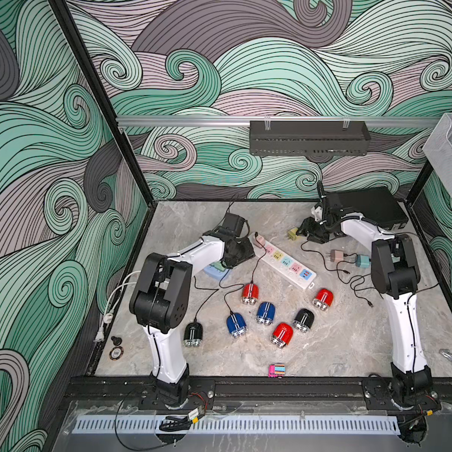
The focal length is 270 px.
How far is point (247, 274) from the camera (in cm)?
99.6
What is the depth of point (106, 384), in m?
0.781
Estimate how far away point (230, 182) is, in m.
1.205
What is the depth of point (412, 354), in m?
0.645
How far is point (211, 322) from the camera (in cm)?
88.7
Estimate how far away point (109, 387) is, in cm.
77.3
